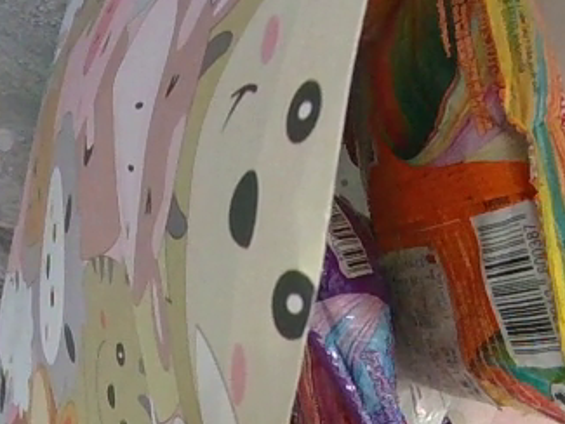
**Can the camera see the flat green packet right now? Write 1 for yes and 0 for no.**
0

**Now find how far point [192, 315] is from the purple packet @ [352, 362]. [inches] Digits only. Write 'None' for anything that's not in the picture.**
3.7

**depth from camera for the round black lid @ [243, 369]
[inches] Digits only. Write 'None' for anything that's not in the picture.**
None

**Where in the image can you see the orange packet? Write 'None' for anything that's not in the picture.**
[465, 223]

